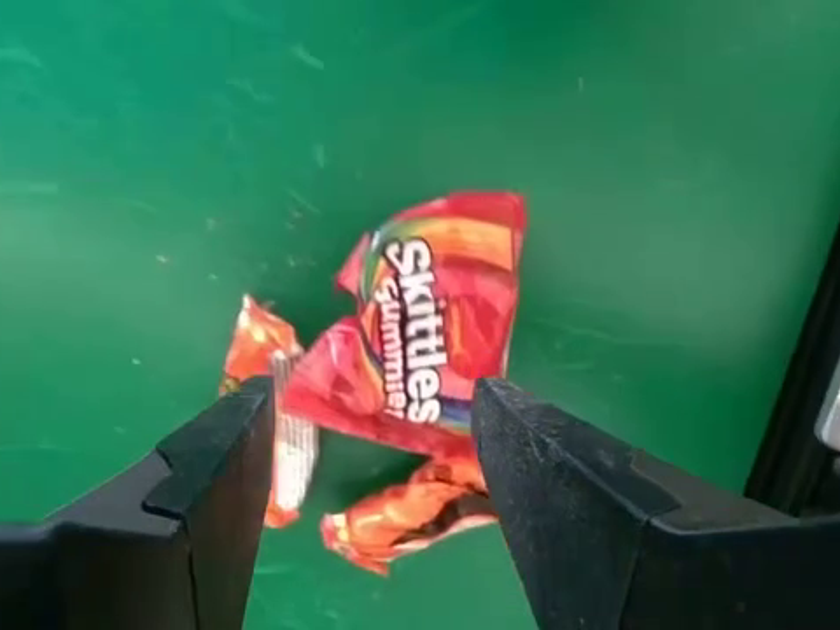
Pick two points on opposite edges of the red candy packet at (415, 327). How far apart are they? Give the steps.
Actual span ≈ 8.5 cm
Edge pixels: (370, 438), (472, 192)
Span in pixels = √((472 - 370)² + (438 - 192)²) = 266 px
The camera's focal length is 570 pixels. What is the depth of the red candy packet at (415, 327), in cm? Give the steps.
Distance from the camera = focal length · actual span / span in pixels = 570 · 8.5 / 266 = 18.2 cm
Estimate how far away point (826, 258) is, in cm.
18.9
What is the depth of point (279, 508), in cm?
20.0
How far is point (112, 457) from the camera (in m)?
0.23
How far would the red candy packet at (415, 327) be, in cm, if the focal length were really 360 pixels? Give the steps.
Distance from the camera = focal length · actual span / span in pixels = 360 · 8.5 / 266 = 11.5 cm
